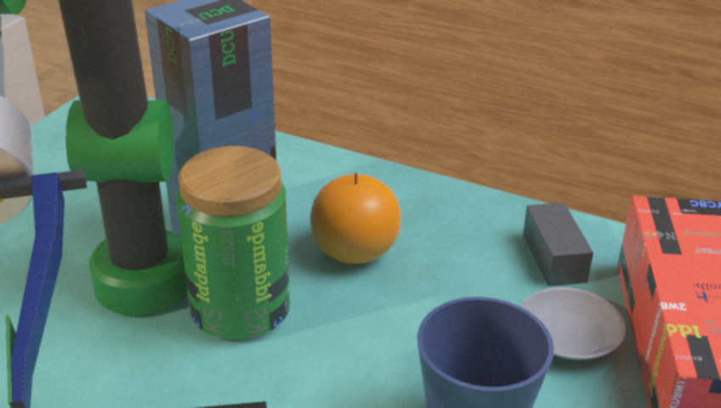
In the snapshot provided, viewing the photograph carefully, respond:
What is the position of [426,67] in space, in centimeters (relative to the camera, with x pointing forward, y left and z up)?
(124.1, -8.7, 17.9)

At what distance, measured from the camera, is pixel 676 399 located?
59.3cm

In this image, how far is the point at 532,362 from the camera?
0.609 metres

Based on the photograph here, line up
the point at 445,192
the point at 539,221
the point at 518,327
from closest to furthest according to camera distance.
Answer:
the point at 518,327 < the point at 539,221 < the point at 445,192

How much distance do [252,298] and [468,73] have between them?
0.628 meters

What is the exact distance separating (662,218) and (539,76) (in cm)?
48.7

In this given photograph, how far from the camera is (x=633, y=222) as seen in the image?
73.4cm

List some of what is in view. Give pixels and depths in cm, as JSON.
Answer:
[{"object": "bowl", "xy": [577, 321], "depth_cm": 72.0}, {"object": "block", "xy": [557, 244], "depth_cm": 75.4}]

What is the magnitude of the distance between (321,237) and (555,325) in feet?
0.635

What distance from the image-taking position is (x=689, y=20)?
1058mm

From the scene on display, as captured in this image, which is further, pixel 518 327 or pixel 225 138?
pixel 225 138

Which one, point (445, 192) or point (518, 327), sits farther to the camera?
point (445, 192)

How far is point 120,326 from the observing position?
714mm

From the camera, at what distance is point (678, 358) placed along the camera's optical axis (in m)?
0.594

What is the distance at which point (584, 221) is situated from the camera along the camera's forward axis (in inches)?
32.84

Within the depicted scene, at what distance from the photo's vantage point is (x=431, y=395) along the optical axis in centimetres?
58.8

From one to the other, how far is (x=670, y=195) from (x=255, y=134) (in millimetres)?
647

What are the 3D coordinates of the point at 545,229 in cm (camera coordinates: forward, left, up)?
(77.1, -15.1, -2.0)
